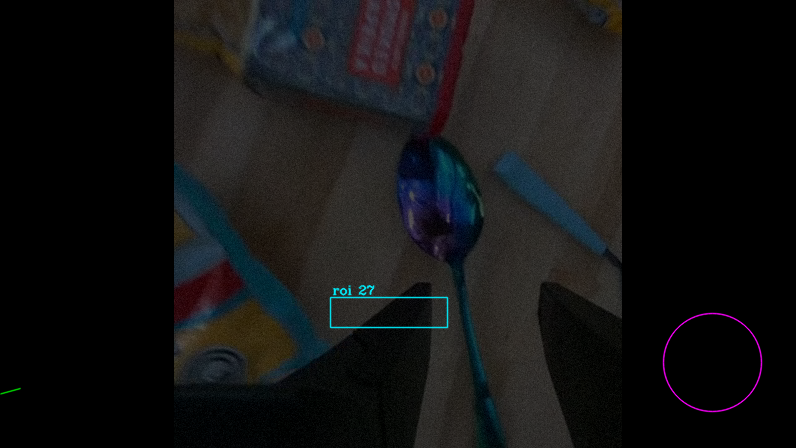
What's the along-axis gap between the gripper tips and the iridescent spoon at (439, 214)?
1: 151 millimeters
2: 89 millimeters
2
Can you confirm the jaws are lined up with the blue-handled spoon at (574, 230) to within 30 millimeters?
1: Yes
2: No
2
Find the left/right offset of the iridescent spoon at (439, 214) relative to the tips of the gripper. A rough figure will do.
left: 17 millimeters
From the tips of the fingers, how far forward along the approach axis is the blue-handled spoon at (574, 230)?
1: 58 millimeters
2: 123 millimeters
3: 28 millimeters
2
